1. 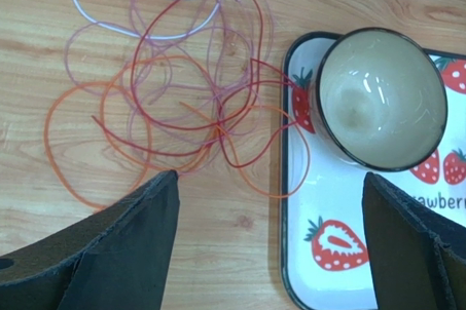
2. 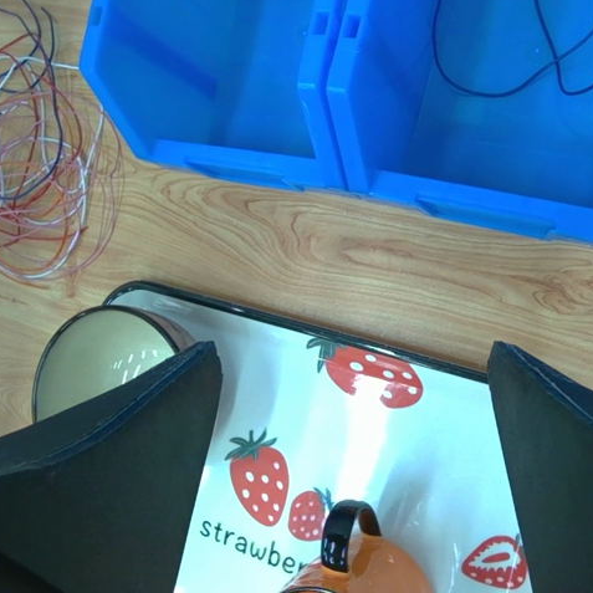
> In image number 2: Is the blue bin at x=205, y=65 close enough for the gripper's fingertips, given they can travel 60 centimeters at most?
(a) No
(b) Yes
(b)
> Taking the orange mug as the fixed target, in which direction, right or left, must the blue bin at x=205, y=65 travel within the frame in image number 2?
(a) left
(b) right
(b)
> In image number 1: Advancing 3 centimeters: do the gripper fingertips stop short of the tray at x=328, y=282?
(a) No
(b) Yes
(b)
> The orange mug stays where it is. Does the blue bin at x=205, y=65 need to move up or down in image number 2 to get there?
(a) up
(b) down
(b)
